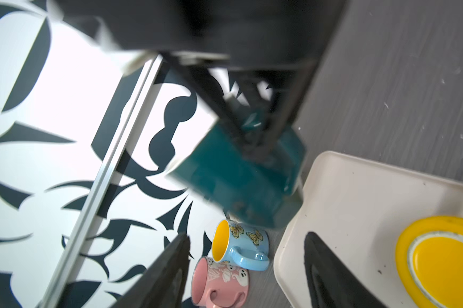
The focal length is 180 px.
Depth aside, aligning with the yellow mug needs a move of 15.8 centimetres to the right and 4.4 centimetres down.
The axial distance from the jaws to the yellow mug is 2.8 centimetres.
